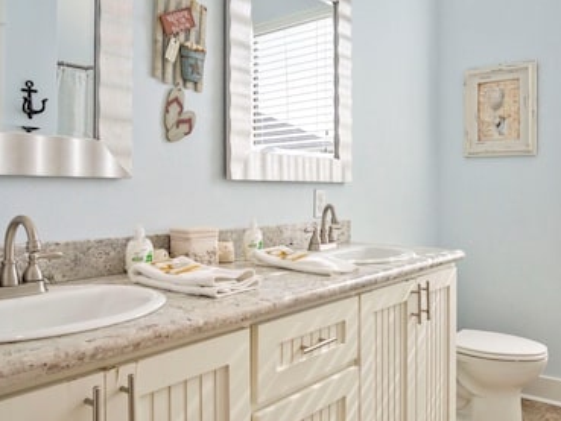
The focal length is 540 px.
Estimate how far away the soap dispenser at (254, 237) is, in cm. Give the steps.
Edge pixels: (251, 222), (252, 258)
Physical size ≈ 12.7 cm
Size in pixels = √((252 − 251)² + (258 − 222)²) = 36 px
Distance = focal length × physical size / size in pixels = 540 × 12.7 / 36 = 190.5 cm
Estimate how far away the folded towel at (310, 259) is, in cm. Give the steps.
Edge pixels: (252, 252), (354, 270)
Physical size ≈ 31.6 cm
Size in pixels = √((354 − 252)² + (270 − 252)²) = 104 px
Distance = focal length × physical size / size in pixels = 540 × 31.6 / 104 = 164.1 cm
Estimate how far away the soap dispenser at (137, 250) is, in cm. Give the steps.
Edge pixels: (140, 226), (128, 273)
Physical size ≈ 13.3 cm
Size in pixels = √((140 − 128)² + (273 − 226)²) = 49 px
Distance = focal length × physical size / size in pixels = 540 × 13.3 / 49 = 146.6 cm
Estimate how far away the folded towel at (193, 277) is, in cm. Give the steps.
Edge pixels: (129, 266), (257, 285)
Physical size ≈ 31.4 cm
Size in pixels = √((257 − 129)² + (285 − 266)²) = 129 px
Distance = focal length × physical size / size in pixels = 540 × 31.4 / 129 = 131.4 cm
